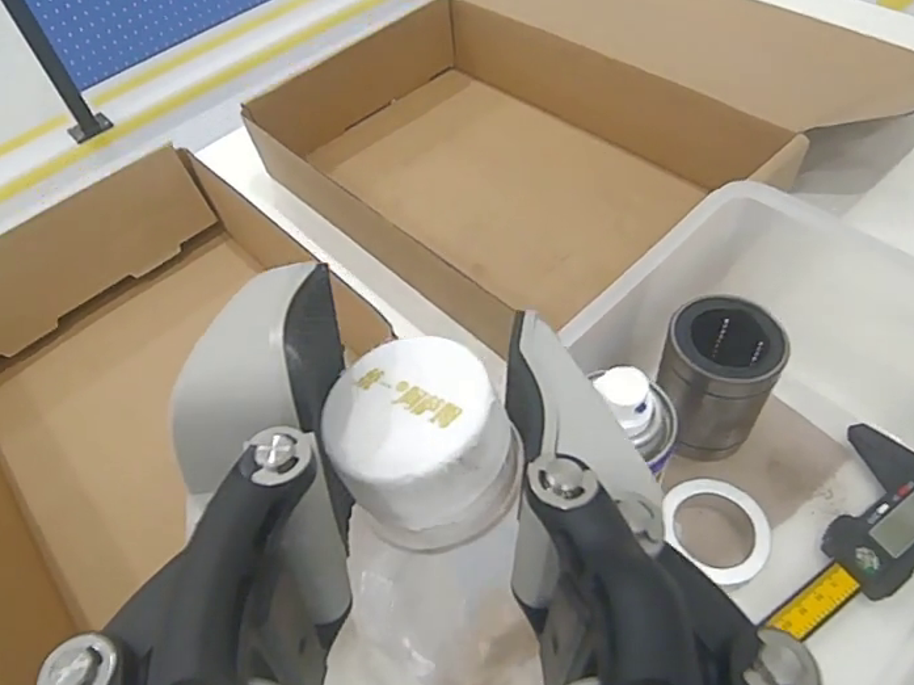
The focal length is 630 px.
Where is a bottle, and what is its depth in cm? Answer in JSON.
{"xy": [415, 425], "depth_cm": 11.5}
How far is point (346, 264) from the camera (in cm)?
43.8
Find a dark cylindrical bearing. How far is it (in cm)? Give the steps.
Position in the image: (735, 330)
Opposite edges: (676, 446), (749, 301)
Apparent size = sqrt((749 - 676)**2 + (446 - 301)**2) = 162 px
Actual size ~ 7.7 cm
Distance = focal length * actual size / apparent size = 630 * 7.7 / 162 = 29.9 cm
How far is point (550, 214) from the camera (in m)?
0.440
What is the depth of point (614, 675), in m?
0.066
